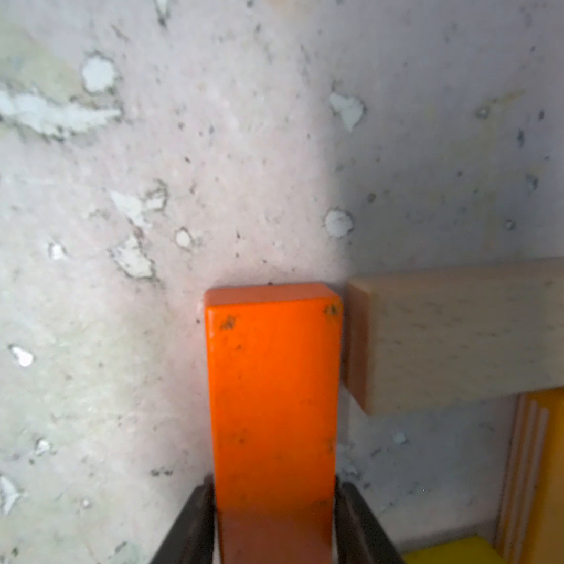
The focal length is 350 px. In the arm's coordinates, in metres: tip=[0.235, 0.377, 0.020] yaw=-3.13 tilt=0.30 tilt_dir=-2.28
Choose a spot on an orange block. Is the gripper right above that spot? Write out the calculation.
Orange block: pixel (290, 541)
Going straight down, the gripper lands at: (268, 500)
Gap right in the image ≈ 0.003 m
Gap up in the image ≈ -0.003 m
Image right, in the arm's axes = (cos(yaw), sin(yaw)) = (cos(-3.13), sin(-3.13)) = (-1.000, -0.012)
Image up, in the arm's axes = (-sin(yaw), cos(yaw)) = (0.012, -1.000)
Move = gap right × image right + gap up × image up = 0.003 × (-1.000, -0.012) + (-0.003) × (0.012, -1.000) = (-0.003, 0.003) m
Goal = tip + move = (0.235, 0.377) + (-0.003, 0.003) = (0.232, 0.380) m
Length of the move = √((-0.003)² + 0.003²) = 0.004 m
Lined up (within 0.02 m)? 0.004 < 0.02, so yes
